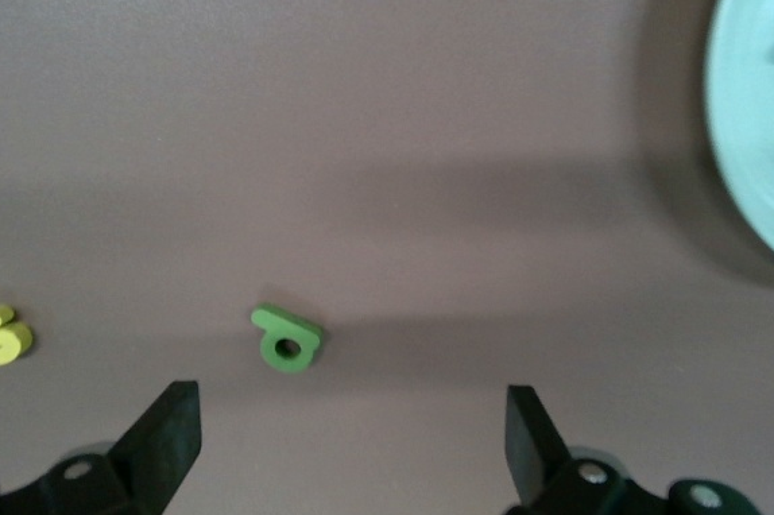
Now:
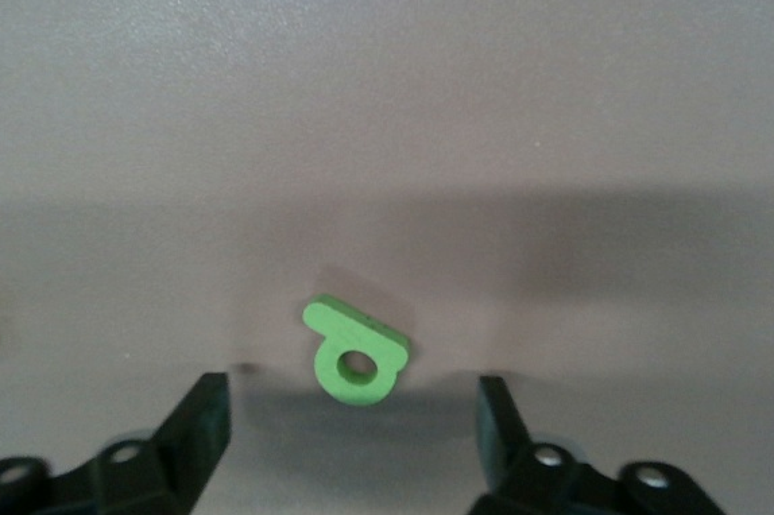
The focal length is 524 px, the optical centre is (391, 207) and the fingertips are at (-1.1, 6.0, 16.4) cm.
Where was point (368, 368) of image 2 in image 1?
[295, 348]
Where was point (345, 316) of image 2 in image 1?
[279, 317]
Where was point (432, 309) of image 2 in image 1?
[335, 309]
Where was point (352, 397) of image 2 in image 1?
[286, 368]
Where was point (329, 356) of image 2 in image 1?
[269, 343]
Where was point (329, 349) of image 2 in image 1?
[269, 339]
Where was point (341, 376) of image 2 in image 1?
[278, 355]
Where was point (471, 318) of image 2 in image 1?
[362, 308]
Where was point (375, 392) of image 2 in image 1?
[300, 364]
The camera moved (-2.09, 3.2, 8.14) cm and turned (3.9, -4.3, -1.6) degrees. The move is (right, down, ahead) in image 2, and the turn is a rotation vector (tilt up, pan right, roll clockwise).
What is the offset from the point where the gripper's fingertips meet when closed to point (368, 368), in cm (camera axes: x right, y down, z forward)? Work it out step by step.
Same point in image 1: (295, 348)
Lens distortion: small
Without the rotation = (295, 348) rotated by (-3.9, 4.3, 1.6) degrees = (329, 383)
Disparity in x = 329 - 368 = -39 px
Pixels from centre = 329 - 391 = -62 px
Depth = (focal length * move right - pixels from centre * move ahead) / disparity = (524 * (-2.09) - (-62) * 8.14) / (-39) = (-1095.16 - (-504.68)) / (-39) = -590.48 / (-39) = 15.1 cm
Right of the camera = (x - centre x) * depth / focal length = (368 - 391) * 15.1 / 524 = -0.7 cm
Down from the camera = (y - centre y) * depth / focal length = (368 - 207) * 15.1 / 524 = 4.6 cm
Offset = (right, down, depth) - fingertips = (-0.7, 4.6, 15.1) - (-1.1, 6.0, 16.4) = (0.4, -1.4, -1.3) cm
Between the fingers? maybe
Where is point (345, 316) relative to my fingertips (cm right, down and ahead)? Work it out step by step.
Same point in image 1: (279, 317)
Lens distortion: small
Without the rotation = (279, 317) rotated by (-3.9, 4.3, 1.6) degrees = (315, 350)
Disparity in y = 350 - 316 = 34 px
Pixels from centre = 350 - 207 = 143 px
Depth = (focal length * move down - pixels from centre * move ahead) / disparity = (524 * 3.2 - 143 * 8.14) / 34 = (1676.8 - 1164.02) / 34 = 512.78 / 34 = 15.1 cm
Right of the camera = (x - centre x) * depth / focal length = (345 - 391) * 15.1 / 524 = -1.3 cm
Down from the camera = (y - centre y) * depth / focal length = (316 - 207) * 15.1 / 524 = 3.1 cm
Offset = (right, down, depth) - fingertips = (-1.3, 3.1, 15.1) - (-1.1, 6.0, 16.4) = (-0.2, -2.9, -1.3) cm
Between the fingers? no
